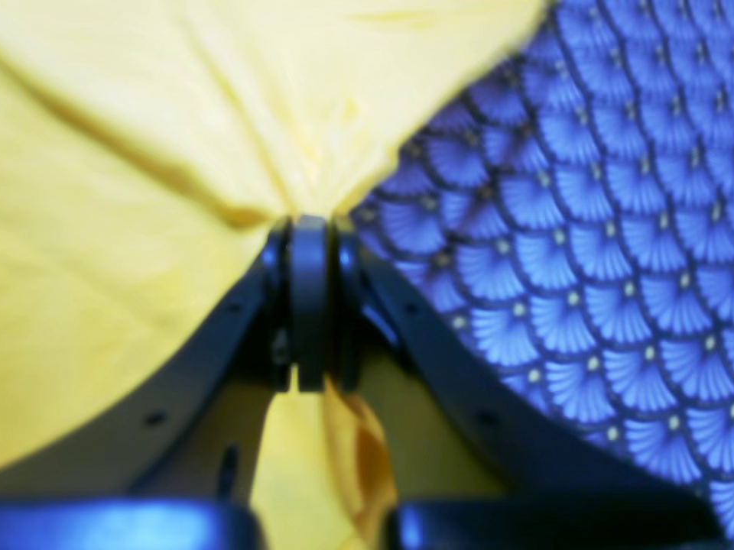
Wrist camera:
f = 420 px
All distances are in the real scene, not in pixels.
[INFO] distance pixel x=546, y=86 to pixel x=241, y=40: 0.15 m
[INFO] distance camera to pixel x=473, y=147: 0.20 m
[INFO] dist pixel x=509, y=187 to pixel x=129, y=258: 0.16 m
